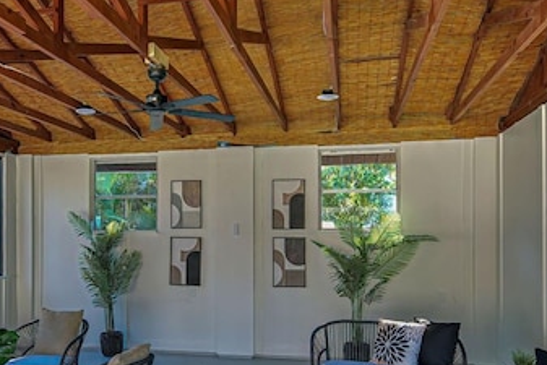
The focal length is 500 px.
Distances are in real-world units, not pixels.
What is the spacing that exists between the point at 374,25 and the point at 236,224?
308 cm

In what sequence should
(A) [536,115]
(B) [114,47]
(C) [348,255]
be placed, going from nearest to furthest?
1. (B) [114,47]
2. (A) [536,115]
3. (C) [348,255]

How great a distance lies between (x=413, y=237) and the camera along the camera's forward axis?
6231 mm

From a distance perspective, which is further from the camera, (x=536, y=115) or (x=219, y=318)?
(x=219, y=318)

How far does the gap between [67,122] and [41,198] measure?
1.60 metres

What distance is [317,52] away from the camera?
18.3 feet

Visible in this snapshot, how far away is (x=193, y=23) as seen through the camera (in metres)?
4.82

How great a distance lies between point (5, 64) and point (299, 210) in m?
4.07

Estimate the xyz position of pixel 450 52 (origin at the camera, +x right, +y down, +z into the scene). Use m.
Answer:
(1.79, -1.31, 5.51)

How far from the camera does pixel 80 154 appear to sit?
7253 millimetres

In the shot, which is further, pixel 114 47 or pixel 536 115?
pixel 536 115

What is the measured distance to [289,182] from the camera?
6.94 metres

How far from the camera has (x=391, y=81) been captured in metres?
6.04

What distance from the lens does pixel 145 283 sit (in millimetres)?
6996

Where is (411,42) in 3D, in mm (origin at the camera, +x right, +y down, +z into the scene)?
(1354, -1378, 5327)

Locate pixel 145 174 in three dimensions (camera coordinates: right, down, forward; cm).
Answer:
(-192, -11, 729)

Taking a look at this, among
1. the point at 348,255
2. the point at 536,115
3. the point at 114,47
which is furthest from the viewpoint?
the point at 348,255

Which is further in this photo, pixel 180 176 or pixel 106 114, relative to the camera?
pixel 180 176

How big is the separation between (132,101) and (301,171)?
3.27m

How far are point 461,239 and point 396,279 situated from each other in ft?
3.11

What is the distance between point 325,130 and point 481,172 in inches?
78.6

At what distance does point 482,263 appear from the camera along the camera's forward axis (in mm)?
6439

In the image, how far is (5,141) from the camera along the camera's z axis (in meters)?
6.92
